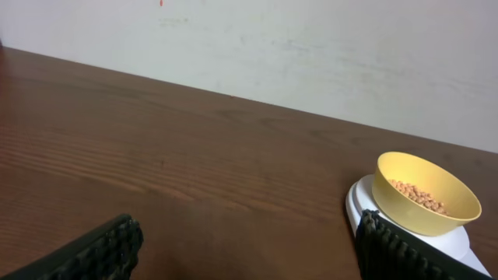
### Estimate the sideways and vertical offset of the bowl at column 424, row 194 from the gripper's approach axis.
Right 0.237 m / down 0.144 m

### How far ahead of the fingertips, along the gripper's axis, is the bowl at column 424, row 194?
0.206 m

